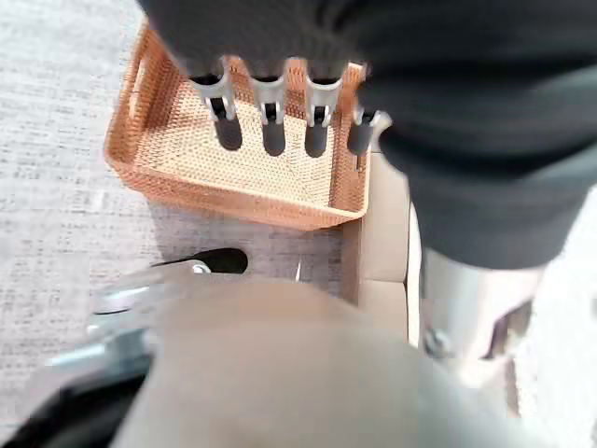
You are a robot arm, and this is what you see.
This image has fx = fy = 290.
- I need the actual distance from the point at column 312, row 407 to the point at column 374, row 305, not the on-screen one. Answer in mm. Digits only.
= 380
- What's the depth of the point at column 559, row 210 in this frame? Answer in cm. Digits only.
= 5.8
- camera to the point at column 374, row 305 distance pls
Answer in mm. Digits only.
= 460
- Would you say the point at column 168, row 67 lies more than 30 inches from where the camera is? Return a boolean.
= false
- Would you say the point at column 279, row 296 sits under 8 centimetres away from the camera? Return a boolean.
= false
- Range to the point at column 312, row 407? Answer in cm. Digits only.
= 9.7
